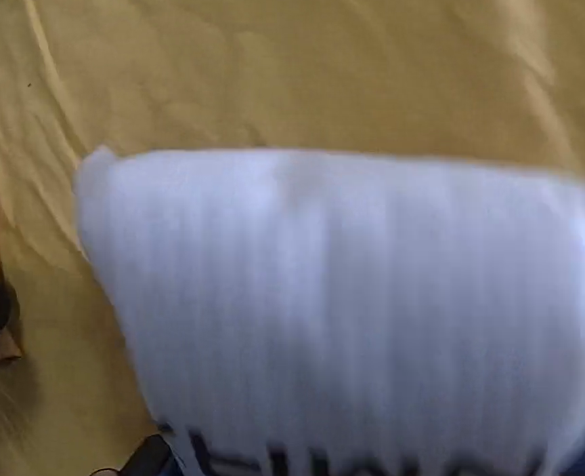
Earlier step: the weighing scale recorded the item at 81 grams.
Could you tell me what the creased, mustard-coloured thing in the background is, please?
A wrinkled sheet or cloth-like covering

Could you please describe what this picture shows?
A blurry, pale ribbed item with dark markings along its lower edge fills much of the view, in front of a wrinkled yellowish-brown surface.

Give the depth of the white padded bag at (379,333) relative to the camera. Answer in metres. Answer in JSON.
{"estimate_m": 0.065}

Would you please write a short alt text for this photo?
Close-up of a whitish, ribbed object over a creased golden-brown surface.

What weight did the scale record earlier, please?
81 grams

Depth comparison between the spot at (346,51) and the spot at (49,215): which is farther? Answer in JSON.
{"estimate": "spot at (49,215)"}

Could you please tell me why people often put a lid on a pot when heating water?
A lid keeps heat and steam in, so the water boils sooner.

